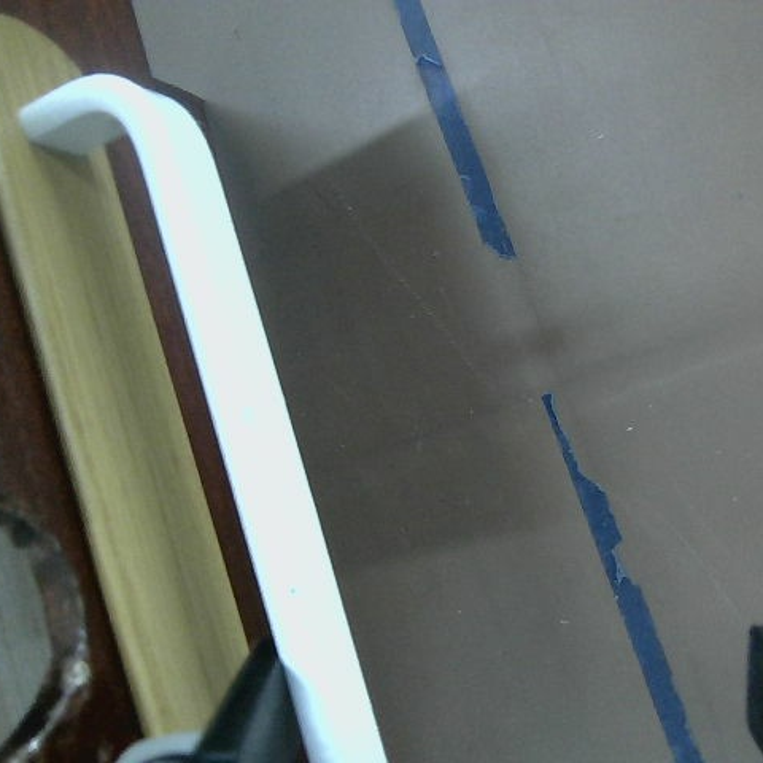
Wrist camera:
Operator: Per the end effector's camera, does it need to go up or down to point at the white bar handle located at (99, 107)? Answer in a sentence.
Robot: For the jaws to point directly at the white bar handle located at (99, 107), the camera frame direction is up.
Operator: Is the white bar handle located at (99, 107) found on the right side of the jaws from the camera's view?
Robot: No
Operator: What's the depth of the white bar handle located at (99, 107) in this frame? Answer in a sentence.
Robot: The photo places the white bar handle located at (99, 107) at a depth of 15.3 centimetres.
